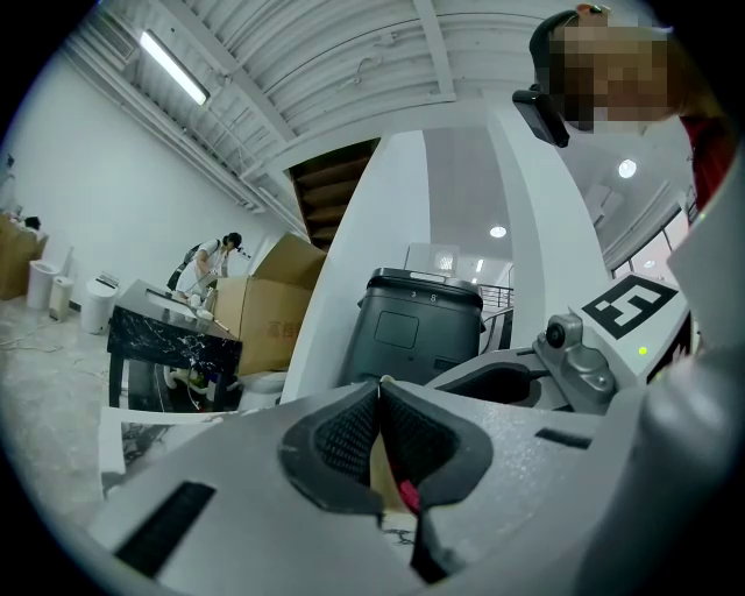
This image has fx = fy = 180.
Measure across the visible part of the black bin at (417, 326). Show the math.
Physical span ≈ 50.4 cm
Opposite edges: (356, 324), (478, 342)
Apparent span = sqrt((478 - 356)^2 + (342 - 324)^2) = 123 px
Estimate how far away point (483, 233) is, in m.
3.501
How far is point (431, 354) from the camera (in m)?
0.615
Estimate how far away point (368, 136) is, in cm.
133.8
